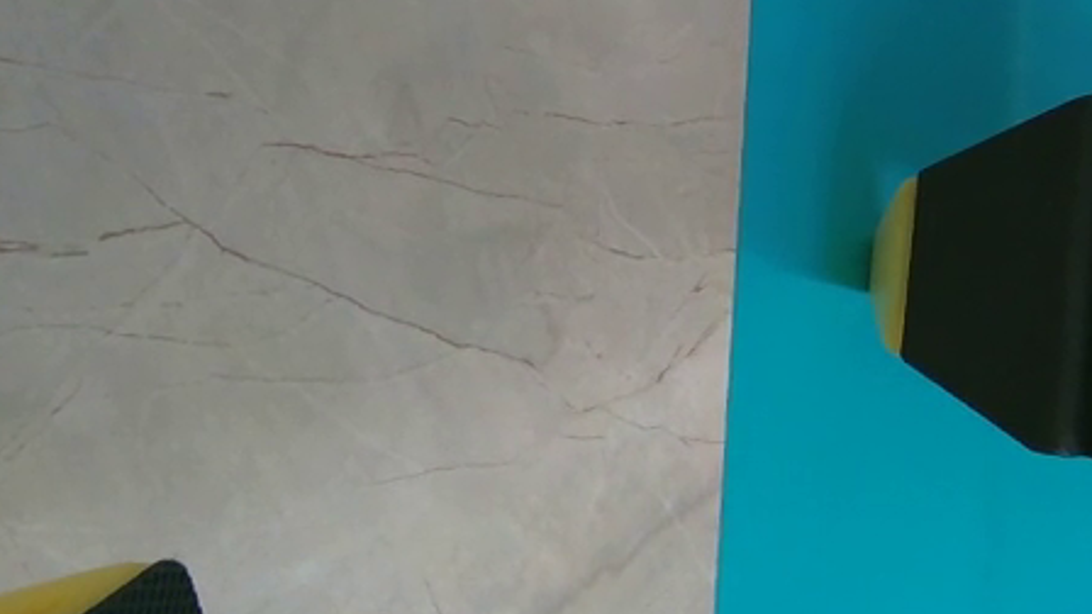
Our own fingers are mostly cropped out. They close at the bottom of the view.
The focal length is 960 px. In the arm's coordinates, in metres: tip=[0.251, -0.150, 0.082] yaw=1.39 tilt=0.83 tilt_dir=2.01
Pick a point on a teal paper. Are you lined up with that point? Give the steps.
Teal paper: at (905, 551)
Spot straight below the gripper: (365, 485)
Error right in the picture ≈ 0.136 m
Error up in the picture ≈ -0.040 m
Picture right, in the arm's axes = (cos(yaw), sin(yaw)) = (cos(1.39), sin(1.39)) = (0.180, 0.984)
Picture up, in the arm's axes = (-sin(yaw), cos(yaw)) = (-0.984, 0.180)
Move = error right × picture right + error up × picture up = 0.136 × (0.180, 0.984) + (-0.040) × (-0.984, 0.180) = (0.064, 0.127) m
Target = tip + move = (0.251, -0.150) + (0.064, 0.127) = (0.315, -0.023) m
Distance to move = √(0.064² + 0.127²) = 0.142 m
Lined up (within 0.02 m)? 0.142 ≥ 0.02, so no
